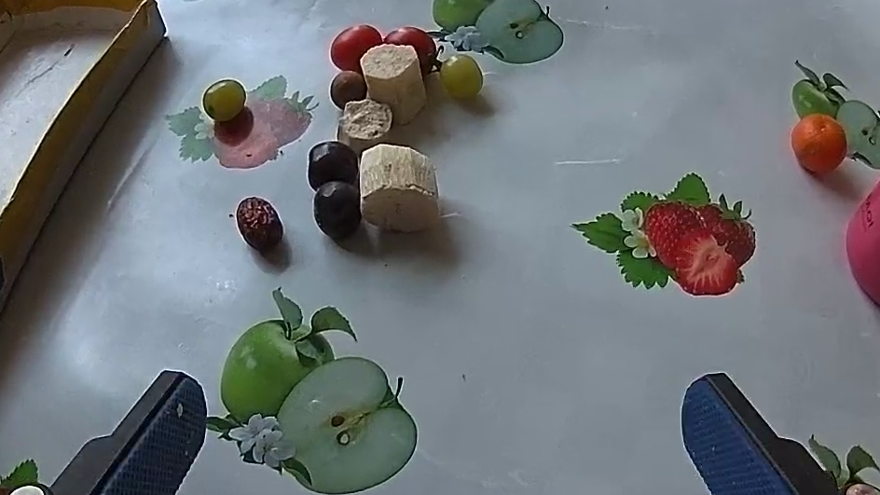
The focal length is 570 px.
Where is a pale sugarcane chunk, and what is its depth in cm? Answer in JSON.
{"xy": [397, 177], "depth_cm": 25.7}
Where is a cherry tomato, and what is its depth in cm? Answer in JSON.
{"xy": [361, 38], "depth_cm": 33.3}
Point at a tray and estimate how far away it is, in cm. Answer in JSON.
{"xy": [8, 105], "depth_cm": 34.1}
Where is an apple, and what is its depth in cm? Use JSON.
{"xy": [345, 425], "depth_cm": 22.1}
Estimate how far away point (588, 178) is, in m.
0.296
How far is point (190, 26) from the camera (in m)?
0.381
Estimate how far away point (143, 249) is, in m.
0.276
